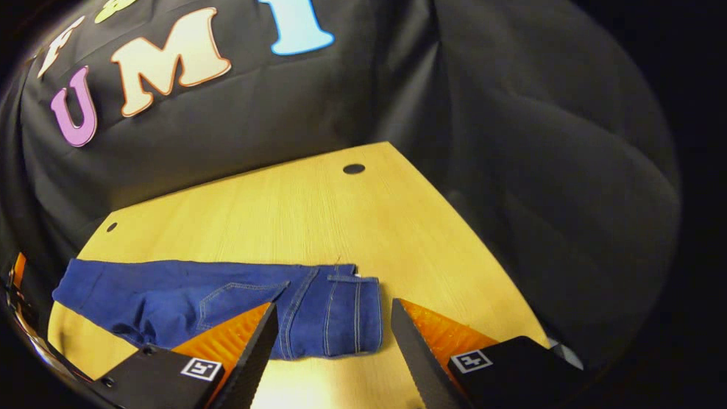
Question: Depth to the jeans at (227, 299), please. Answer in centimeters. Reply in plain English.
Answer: From the viewpoint of this photo, the jeans at (227, 299) is 25.7 centimeters away.

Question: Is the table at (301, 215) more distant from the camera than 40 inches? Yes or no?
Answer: No

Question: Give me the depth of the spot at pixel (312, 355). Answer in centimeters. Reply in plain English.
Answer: The spot at pixel (312, 355) appears at a camera distance of 19.8 centimeters.

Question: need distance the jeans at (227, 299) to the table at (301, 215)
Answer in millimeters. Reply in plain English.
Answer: The 3D distance between the jeans at (227, 299) and the table at (301, 215) comes to 223 millimeters.

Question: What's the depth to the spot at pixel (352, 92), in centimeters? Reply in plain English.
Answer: From the lens, the spot at pixel (352, 92) is about 56.6 centimeters away.

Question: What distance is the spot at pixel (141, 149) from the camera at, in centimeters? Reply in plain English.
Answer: In this image, the depth of the spot at pixel (141, 149) is roughly 43.3 centimeters.

